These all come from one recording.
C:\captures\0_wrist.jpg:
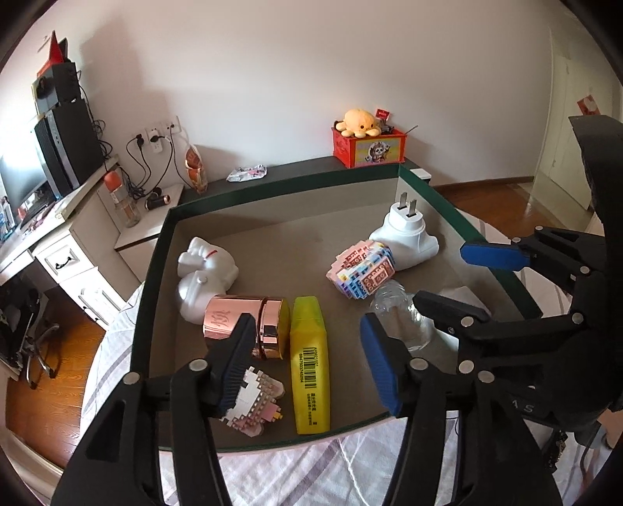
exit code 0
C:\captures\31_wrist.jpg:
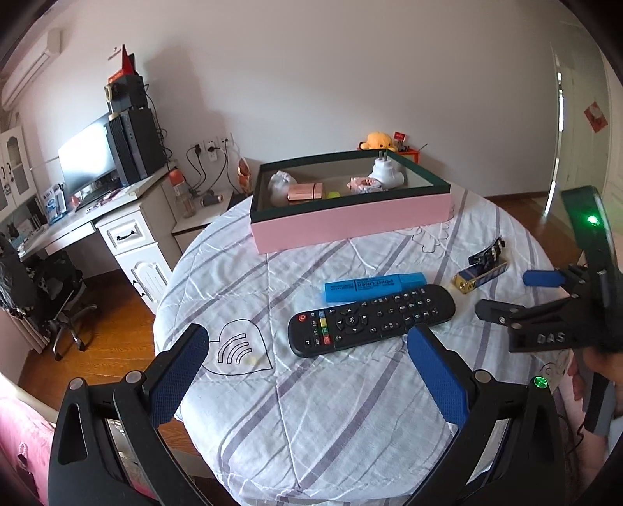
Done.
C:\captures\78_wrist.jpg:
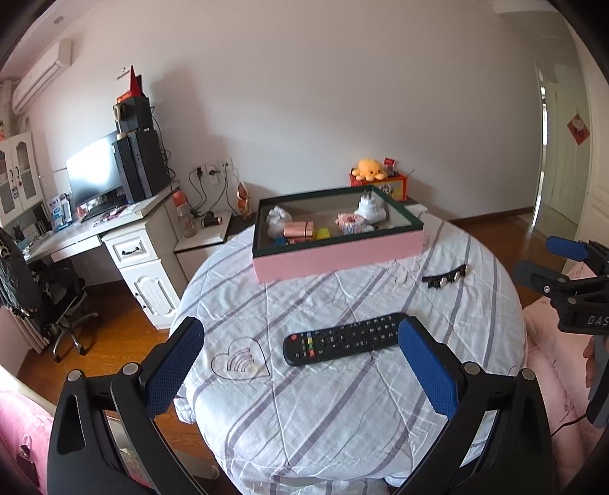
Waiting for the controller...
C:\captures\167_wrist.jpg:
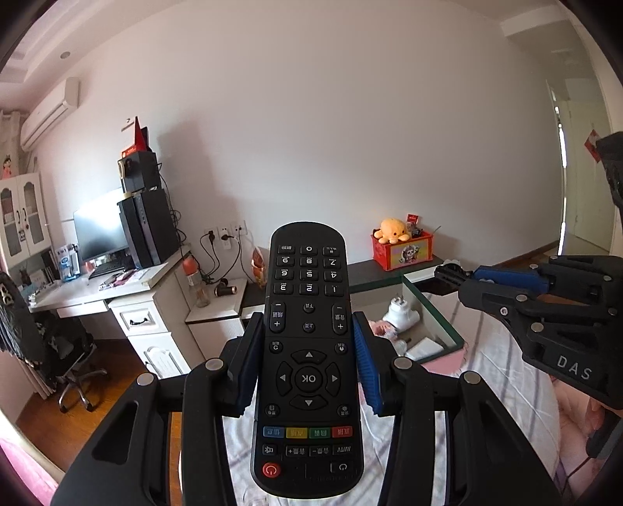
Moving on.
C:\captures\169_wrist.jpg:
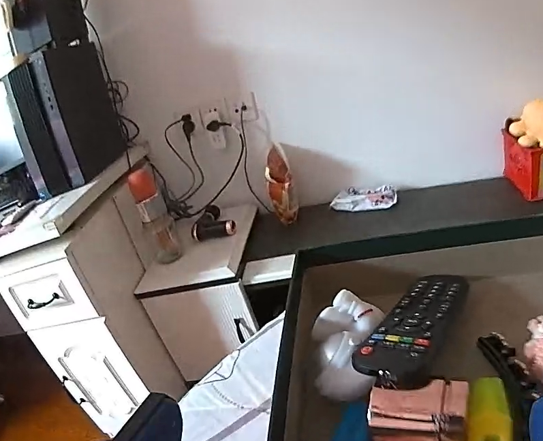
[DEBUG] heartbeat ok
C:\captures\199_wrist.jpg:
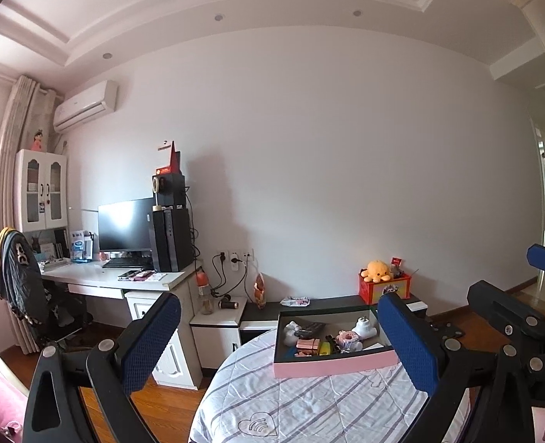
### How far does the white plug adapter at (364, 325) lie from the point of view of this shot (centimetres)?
54.2 cm

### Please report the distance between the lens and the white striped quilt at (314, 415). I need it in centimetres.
31.4 cm

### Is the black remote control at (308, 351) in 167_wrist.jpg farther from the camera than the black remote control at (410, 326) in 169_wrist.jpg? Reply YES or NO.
NO

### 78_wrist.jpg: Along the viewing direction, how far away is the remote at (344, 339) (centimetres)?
23.8 cm

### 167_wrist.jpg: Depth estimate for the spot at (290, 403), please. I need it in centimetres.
8.1 cm

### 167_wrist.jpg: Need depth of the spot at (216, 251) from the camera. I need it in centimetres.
136.1 cm

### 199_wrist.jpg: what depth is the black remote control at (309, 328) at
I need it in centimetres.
57.8 cm

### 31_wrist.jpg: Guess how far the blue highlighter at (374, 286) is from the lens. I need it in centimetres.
22.0 cm

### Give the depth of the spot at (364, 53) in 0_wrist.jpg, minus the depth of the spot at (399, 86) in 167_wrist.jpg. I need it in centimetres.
-31.6 cm

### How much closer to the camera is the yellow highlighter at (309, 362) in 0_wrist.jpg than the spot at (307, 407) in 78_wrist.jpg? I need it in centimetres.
3.5 cm

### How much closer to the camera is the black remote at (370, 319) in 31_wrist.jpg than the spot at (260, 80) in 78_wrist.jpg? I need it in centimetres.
91.7 cm

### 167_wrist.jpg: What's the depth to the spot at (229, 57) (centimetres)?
102.0 cm

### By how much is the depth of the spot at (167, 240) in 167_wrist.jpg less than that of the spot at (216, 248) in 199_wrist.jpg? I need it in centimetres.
49.0 cm

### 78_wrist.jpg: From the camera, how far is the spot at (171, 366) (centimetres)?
7.5 cm

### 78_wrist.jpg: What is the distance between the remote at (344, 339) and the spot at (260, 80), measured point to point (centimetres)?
143.1 cm

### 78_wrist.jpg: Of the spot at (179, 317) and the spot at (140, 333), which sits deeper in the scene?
The spot at (140, 333)

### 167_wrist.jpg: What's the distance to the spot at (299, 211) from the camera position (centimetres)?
135.8 cm

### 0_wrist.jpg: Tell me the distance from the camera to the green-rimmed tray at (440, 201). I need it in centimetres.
21.0 cm

